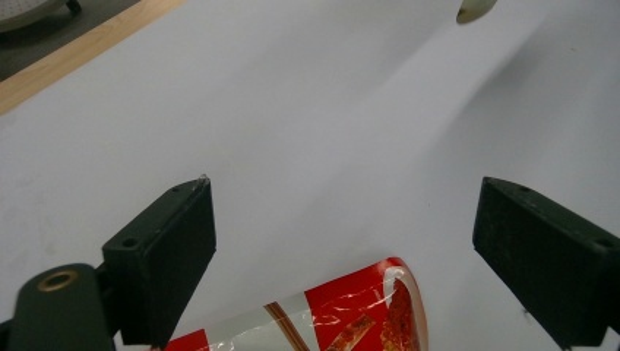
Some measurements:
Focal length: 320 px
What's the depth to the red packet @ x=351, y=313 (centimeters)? 16.1
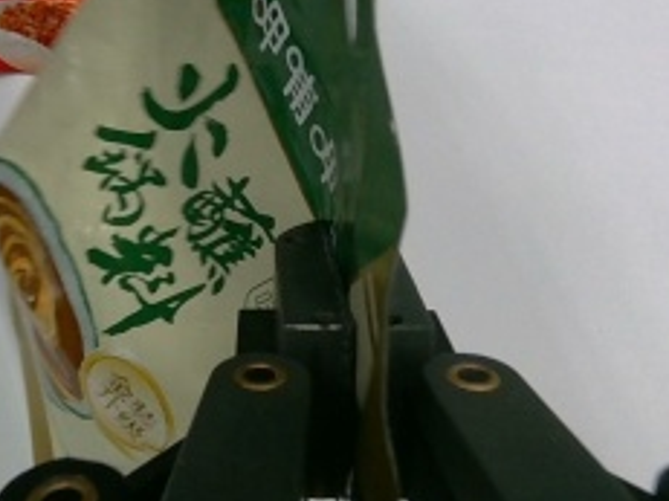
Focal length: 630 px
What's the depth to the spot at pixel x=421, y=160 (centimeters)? 25.2
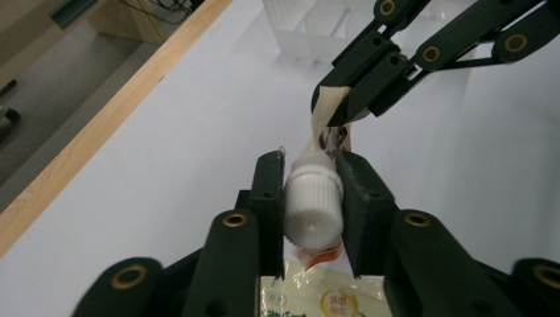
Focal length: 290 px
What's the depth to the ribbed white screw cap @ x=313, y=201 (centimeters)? 8.5
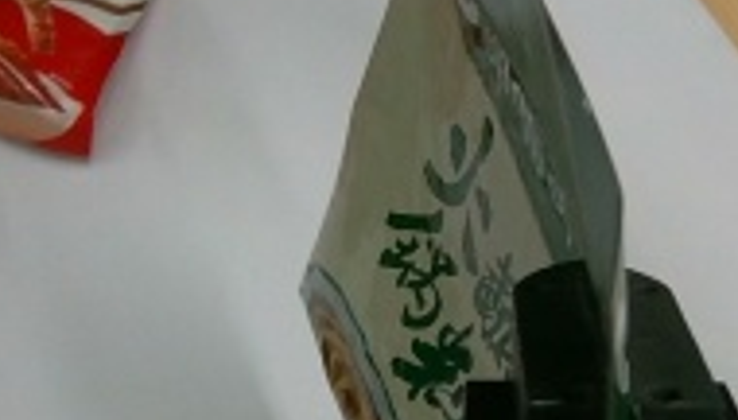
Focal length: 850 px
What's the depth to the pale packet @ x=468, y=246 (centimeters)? 12.9
